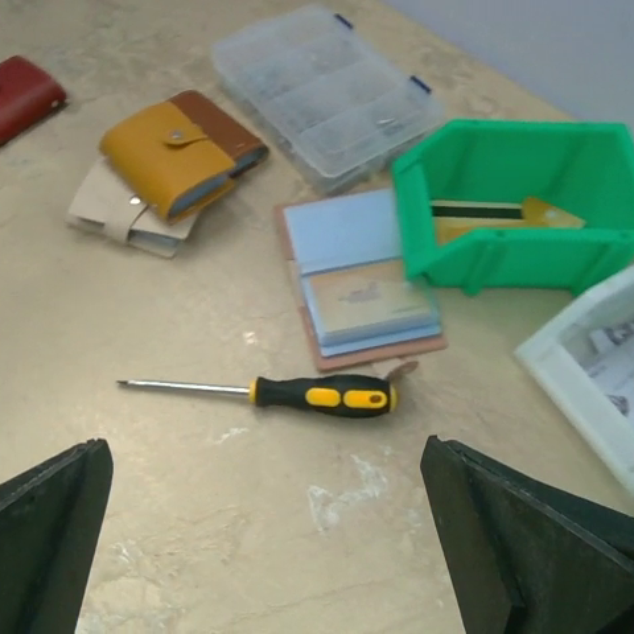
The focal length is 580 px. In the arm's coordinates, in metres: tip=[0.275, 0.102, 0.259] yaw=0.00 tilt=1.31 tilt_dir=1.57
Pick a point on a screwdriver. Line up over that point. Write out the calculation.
Screwdriver: at (345, 395)
Spot straight below the gripper: (269, 549)
Error right in the picture ≈ 0.052 m
Error up in the picture ≈ 0.097 m
Picture right, in the arm's axes = (cos(yaw), sin(yaw)) = (cos(0.00), sin(0.00)) = (1.000, 0.000)
Picture up, in the arm's axes = (-sin(yaw), cos(yaw)) = (0.000, 1.000)
Move = error right × picture right + error up × picture up = 0.052 × (1.000, 0.000) + 0.097 × (0.000, 1.000) = (0.052, 0.097) m
New position = tip + move = (0.275, 0.102) + (0.052, 0.097) = (0.327, 0.199) m
Length of the move = √(0.052² + 0.097²) = 0.110 m
Lined up already (within 0.02 m)? 0.110 ≥ 0.02, so no
